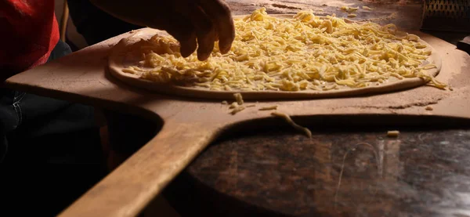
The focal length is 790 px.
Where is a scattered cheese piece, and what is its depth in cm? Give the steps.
Location: (293, 123)
Endpoints: (272, 112), (311, 135)
Span in pixels = sqrt((311 - 272)^2 + (135 - 112)^2) = 45 px
Real span ≈ 4.3 cm
Depth = focal length * real span / span in pixels = 790 * 4.3 / 45 = 75.5 cm
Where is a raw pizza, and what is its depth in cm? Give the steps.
Location: (283, 59)
Endpoints: (109, 64), (438, 57)
Span in pixels = sqrt((438 - 109)^2 + (64 - 57)^2) = 329 px
Real span ≈ 37.4 cm
Depth = focal length * real span / span in pixels = 790 * 37.4 / 329 = 89.8 cm
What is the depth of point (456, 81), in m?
0.864
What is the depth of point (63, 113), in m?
1.030
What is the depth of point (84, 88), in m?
0.856
